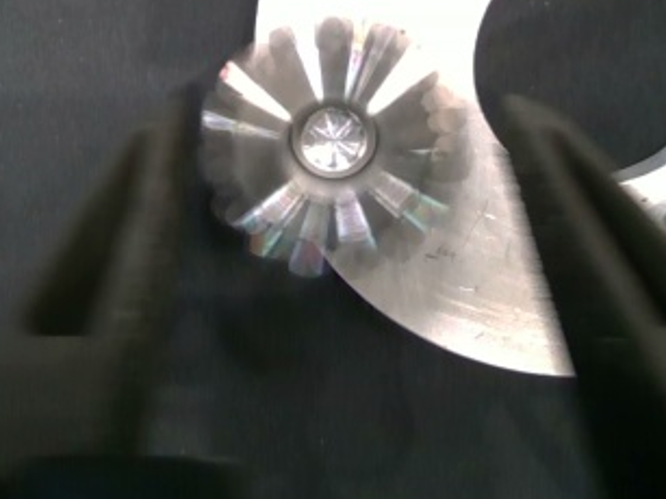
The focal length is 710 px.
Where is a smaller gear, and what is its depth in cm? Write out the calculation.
Pixel: (333, 150)
Edge pixels: (204, 173), (464, 114)
Apparent size = sqrt((464 - 204)^2 + (173 - 114)^2) = 267 px
Real size ≈ 5.0 cm
Distance = focal length * real size / apparent size = 710 * 5.0 / 267 = 13.3 cm
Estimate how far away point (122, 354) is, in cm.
7.5
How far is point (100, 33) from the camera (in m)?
0.151
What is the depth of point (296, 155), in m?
0.126
